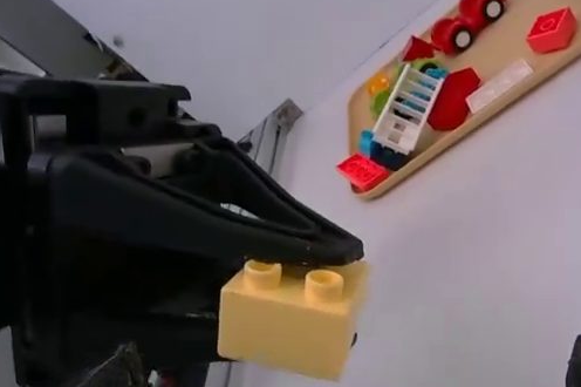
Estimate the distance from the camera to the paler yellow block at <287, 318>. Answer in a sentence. The paler yellow block at <287, 318> appears at a camera distance of 11.2 cm.
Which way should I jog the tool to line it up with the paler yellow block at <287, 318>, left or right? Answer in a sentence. To grasp the paler yellow block at <287, 318>, the jaws have to slide left.
